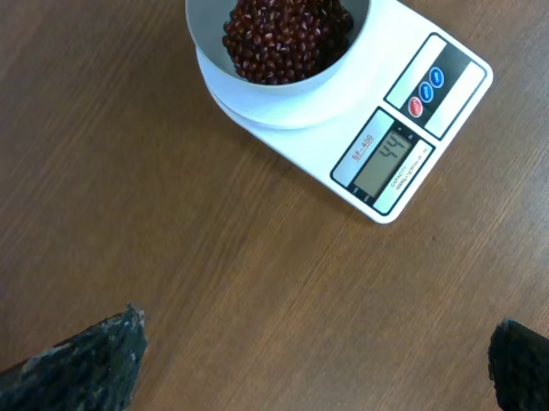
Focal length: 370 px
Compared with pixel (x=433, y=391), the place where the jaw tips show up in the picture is higher.
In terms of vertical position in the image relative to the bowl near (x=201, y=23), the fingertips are further down.
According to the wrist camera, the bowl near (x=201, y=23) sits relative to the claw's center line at 7.4 cm up.
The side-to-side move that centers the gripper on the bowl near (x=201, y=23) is 8.2 cm left.
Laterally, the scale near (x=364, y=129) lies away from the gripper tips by 3.2 cm right.
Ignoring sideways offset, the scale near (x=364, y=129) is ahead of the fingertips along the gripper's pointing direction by 21.6 cm.
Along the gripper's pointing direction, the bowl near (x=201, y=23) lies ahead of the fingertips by 20.9 cm.
